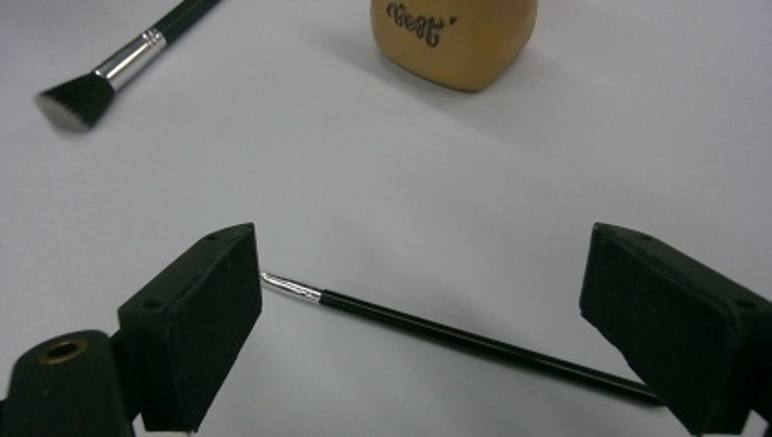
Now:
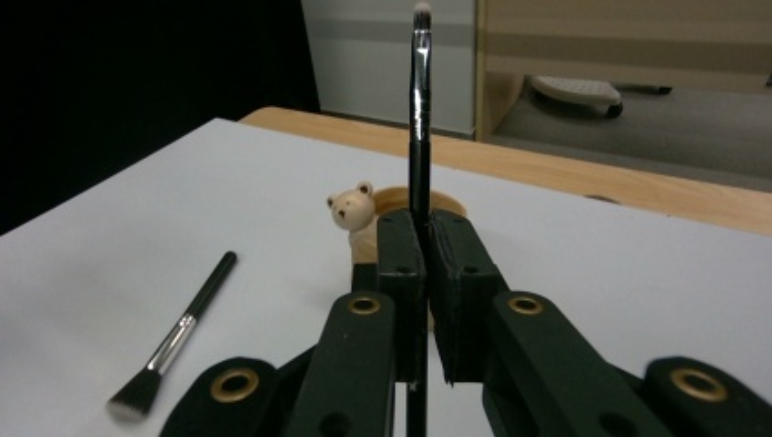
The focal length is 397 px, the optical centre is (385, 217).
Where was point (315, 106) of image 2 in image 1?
out of view
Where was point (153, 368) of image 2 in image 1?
[103, 77]
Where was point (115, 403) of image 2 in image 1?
[46, 97]
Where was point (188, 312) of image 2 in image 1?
[156, 27]
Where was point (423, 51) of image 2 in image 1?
moved
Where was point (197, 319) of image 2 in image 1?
[169, 40]
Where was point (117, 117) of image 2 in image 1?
out of view
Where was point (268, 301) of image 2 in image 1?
[262, 35]
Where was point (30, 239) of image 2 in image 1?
out of view
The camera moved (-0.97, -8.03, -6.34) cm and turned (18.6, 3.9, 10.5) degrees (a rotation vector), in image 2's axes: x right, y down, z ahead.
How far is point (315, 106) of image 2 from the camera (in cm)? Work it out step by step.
Same point in image 1: out of view, so can't triangulate
Depth by eye: about 173.4 cm
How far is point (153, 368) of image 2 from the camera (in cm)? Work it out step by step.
Same point in image 1: (103, 77)
Lens distortion: small
Without the rotation = (103, 77) rotated by (-18.6, -3.9, -10.5) degrees = (63, 263)
Shift in y = 263 - 368 = -105 px
Pixels from centre = 263 - 217 = 46 px
Depth = (focal length * move down - pixels from centre * move ahead) / shift = (397 * (-8.03) - 46 * (-6.34)) / (-105) = (-3187.91 - (-291.64)) / (-105) = -2896.27 / (-105) = 27.6 cm
